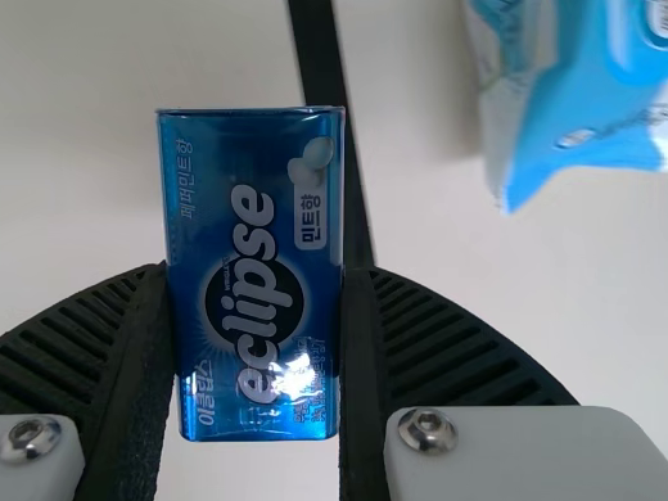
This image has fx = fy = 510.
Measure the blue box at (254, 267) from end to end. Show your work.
True size ≈ 7.2 cm
Endpoints: (250, 110), (259, 440)
Size in pixels = √((259 − 250)² + (440 − 110)²) = 330 px
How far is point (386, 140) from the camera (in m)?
0.21
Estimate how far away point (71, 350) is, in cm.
8.7
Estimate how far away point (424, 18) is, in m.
0.20
